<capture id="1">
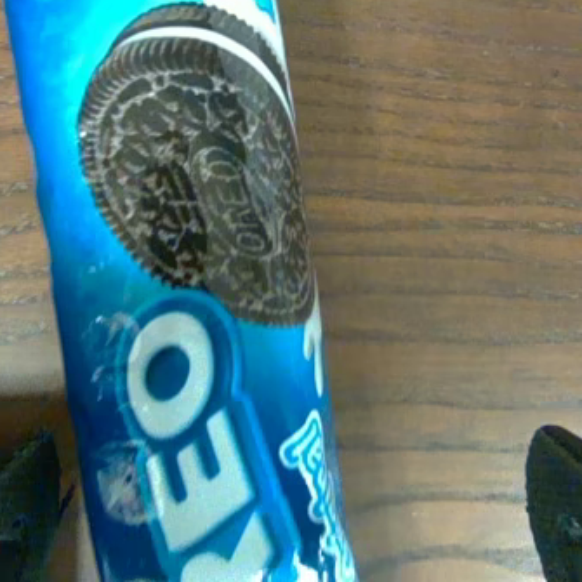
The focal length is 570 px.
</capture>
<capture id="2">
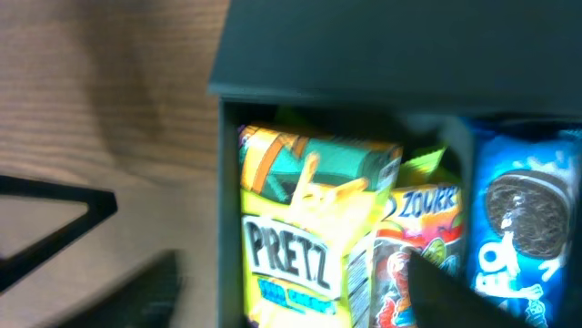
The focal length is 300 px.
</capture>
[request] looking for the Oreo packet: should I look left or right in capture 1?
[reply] left
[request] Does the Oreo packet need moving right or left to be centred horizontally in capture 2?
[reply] left
